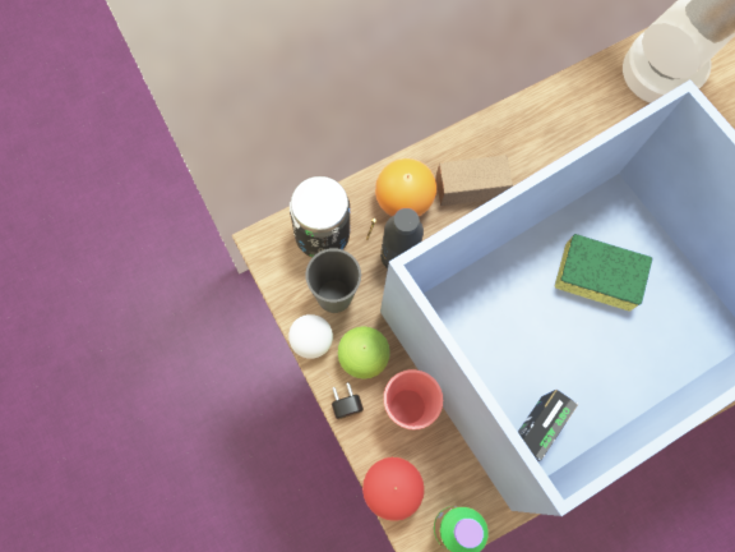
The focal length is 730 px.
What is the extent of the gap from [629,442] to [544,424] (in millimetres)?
103

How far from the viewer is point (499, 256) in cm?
100.9

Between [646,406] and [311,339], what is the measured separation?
1.430ft

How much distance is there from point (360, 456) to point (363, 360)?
128 millimetres

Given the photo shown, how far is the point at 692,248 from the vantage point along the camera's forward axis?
3.260ft

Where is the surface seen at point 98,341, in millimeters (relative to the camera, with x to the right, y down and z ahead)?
(-654, 160, 1730)

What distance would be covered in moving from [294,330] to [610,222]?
1.511 feet

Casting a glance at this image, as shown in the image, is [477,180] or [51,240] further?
[51,240]

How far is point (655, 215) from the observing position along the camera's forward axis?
1.026 meters

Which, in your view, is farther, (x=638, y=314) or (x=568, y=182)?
(x=638, y=314)

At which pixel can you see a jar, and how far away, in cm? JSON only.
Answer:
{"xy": [320, 215], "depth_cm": 89.9}

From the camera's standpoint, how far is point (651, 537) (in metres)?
1.645

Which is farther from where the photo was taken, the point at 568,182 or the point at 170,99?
the point at 170,99

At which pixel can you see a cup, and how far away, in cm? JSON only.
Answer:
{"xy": [414, 399], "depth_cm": 94.9}

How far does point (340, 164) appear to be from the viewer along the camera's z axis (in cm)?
151.0

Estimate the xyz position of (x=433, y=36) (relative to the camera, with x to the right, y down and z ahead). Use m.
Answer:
(0.109, -0.402, 1.240)

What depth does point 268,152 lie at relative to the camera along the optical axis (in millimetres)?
1302

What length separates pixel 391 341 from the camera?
97.4 cm

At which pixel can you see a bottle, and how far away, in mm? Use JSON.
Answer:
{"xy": [401, 235], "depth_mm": 891}

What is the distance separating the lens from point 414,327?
0.844 meters
